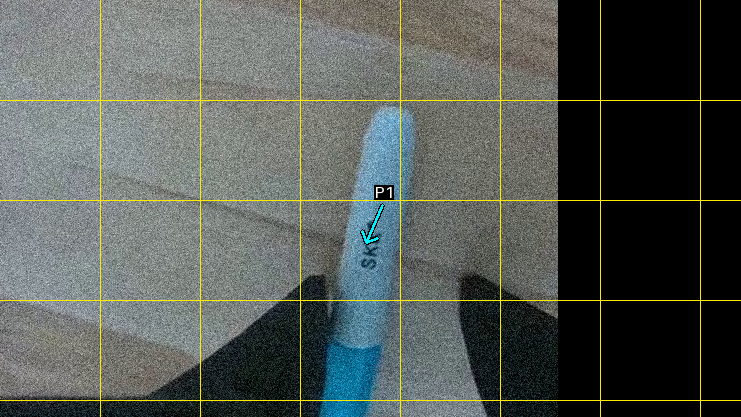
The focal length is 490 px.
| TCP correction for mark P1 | left: 7 mm; up: 19 mm |
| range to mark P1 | 88 mm |
